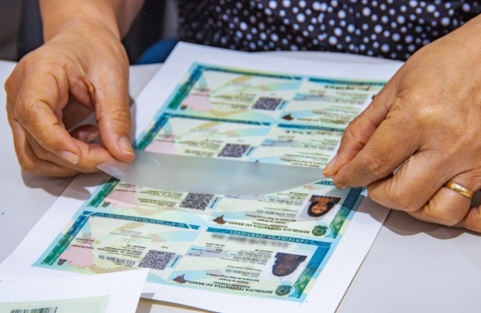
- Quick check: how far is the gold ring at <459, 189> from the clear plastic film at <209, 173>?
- 18.3 cm.
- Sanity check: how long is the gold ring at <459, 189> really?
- 1.9 cm.
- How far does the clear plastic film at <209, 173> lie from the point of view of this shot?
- 74.7 cm.
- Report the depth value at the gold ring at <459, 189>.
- 67.5 cm.
